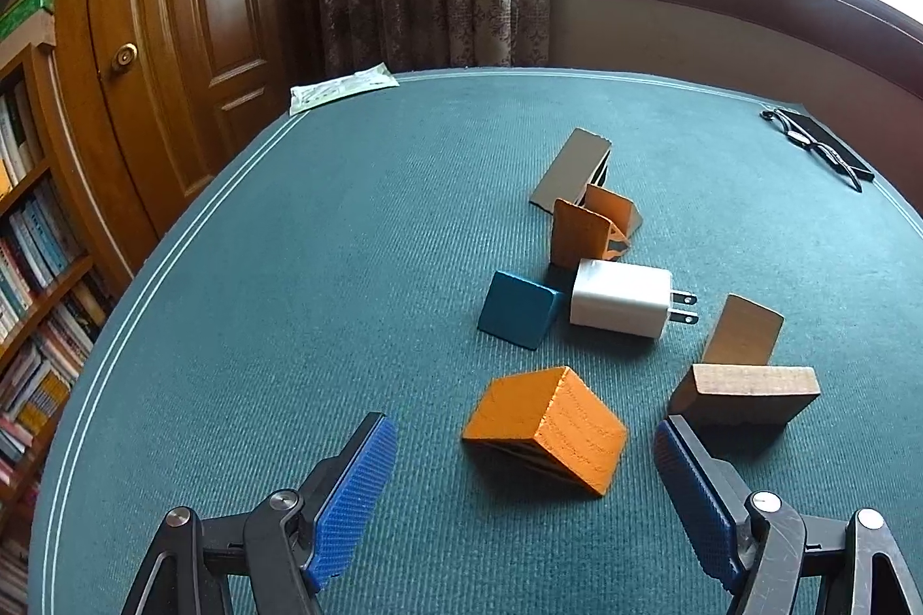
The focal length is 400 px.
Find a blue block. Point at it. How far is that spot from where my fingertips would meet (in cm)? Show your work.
Where the fingertips would meet: pixel (520, 412), depth ≈ 13.1 cm
Blue block: pixel (519, 308), depth ≈ 17.3 cm
Forward = object depth - fingertip depth = 17.3 - 13.1 = 4.2 cm
Right of the fingertips ≈ -0.1 cm
Down from the fingertips ≈ -3.4 cm
Straight-line distance = sqrt(forward^2 + right^2 + down^2) = sqrt(4.2^2 + (-0.1)^2 + (-3.4)^2) = 5.4 cm
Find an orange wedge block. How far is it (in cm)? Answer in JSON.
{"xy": [545, 429], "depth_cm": 11.9}
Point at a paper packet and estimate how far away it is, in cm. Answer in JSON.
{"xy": [342, 86], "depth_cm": 43.5}
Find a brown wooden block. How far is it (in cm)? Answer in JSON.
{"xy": [744, 390], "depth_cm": 12.7}
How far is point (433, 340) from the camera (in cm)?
17.5
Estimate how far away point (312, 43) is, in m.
0.828
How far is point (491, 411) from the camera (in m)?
0.140
